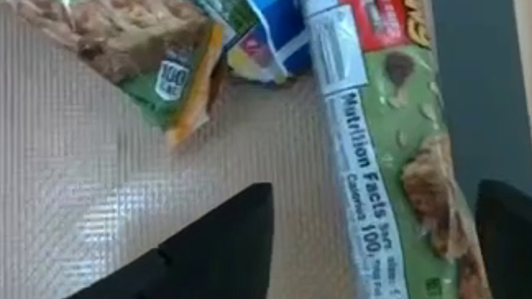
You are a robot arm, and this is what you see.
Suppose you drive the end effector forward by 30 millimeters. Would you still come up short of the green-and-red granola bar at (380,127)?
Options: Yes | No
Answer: No
